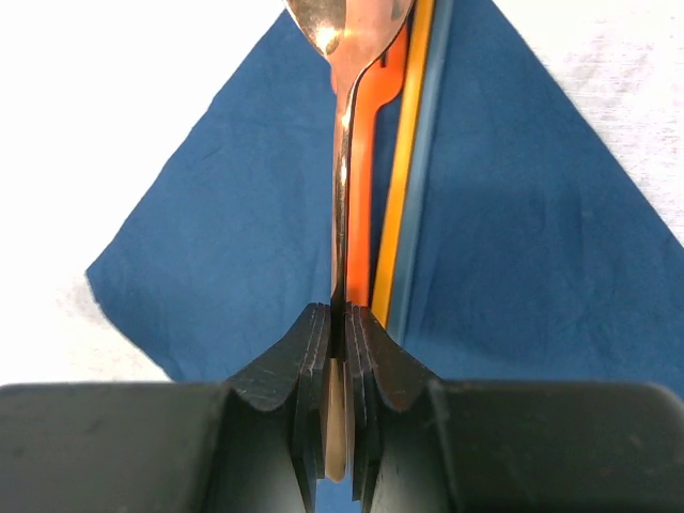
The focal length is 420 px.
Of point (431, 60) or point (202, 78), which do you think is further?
point (202, 78)

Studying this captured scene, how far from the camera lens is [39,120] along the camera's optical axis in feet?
0.58

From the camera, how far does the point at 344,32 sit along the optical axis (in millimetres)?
104

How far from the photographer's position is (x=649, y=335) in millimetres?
136

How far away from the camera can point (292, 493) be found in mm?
67

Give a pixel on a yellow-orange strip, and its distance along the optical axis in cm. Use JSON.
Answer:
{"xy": [402, 159], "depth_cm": 13.3}

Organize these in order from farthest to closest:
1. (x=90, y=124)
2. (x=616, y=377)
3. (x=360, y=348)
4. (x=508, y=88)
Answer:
(x=90, y=124)
(x=616, y=377)
(x=508, y=88)
(x=360, y=348)

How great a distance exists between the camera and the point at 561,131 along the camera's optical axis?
0.397 ft

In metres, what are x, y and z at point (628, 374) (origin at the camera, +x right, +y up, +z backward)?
(0.099, -0.041, -0.142)

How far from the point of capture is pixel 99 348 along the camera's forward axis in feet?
0.72

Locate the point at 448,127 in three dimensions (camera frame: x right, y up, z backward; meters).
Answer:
(0.033, 0.039, -0.129)

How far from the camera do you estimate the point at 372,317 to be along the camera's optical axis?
0.404ft

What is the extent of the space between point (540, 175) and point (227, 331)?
139 mm

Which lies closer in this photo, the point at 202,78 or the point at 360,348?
the point at 360,348

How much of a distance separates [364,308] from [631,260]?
3.30 inches

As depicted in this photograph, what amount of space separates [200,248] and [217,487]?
0.15 meters

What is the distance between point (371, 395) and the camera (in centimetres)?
7.3

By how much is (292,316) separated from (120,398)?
142 millimetres
